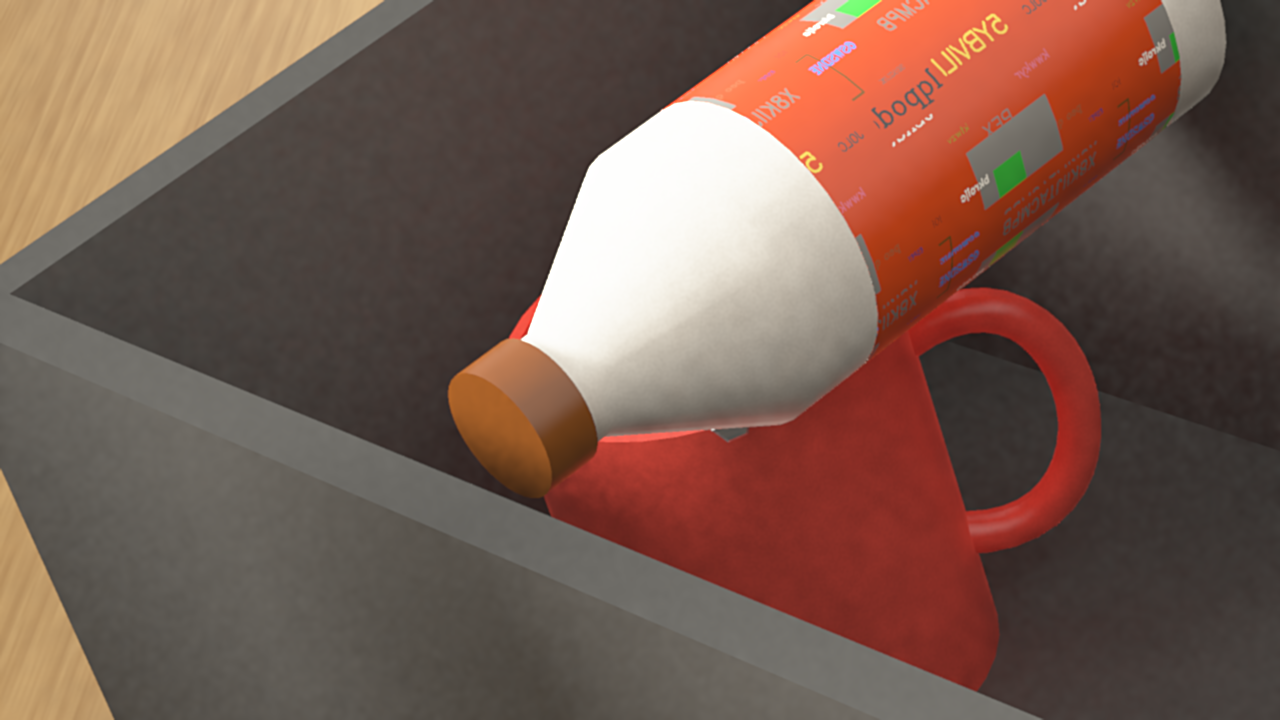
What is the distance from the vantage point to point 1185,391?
1.040 metres

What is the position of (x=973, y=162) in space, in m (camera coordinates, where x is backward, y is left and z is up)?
(-0.882, -0.069, 0.041)

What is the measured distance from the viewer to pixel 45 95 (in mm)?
1386

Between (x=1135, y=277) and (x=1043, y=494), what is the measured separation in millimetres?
73

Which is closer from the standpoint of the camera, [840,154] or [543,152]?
[840,154]

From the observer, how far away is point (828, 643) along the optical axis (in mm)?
728

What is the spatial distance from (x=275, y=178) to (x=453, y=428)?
8.6 centimetres

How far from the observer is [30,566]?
1150 millimetres

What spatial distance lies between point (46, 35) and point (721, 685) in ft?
2.404

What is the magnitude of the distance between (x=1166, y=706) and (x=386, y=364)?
0.642ft

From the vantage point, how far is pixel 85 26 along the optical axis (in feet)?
4.661

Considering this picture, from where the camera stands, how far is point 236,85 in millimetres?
1353

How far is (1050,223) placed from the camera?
1.042 m

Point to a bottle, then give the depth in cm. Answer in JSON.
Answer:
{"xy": [820, 211], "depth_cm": 86.2}

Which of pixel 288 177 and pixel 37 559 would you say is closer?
pixel 288 177

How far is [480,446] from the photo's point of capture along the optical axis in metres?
0.867

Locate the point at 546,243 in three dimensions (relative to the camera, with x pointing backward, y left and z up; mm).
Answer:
(-1014, 22, 28)

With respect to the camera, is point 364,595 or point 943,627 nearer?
point 364,595
